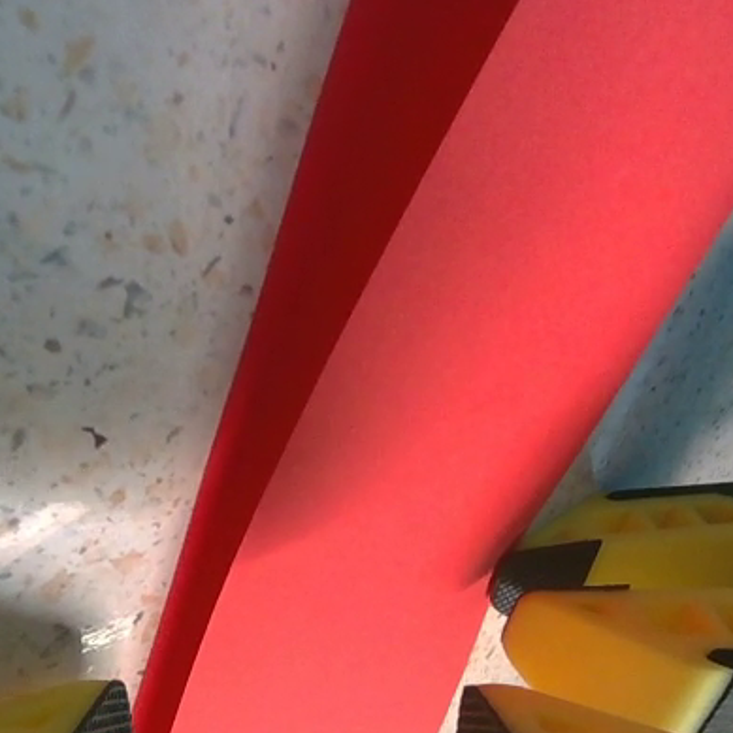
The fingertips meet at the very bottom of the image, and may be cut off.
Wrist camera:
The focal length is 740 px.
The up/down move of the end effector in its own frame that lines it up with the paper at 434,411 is 2.8 centimeters up.
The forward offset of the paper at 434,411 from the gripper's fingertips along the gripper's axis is 3.3 centimeters.
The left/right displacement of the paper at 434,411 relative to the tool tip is 2.1 centimeters to the right.
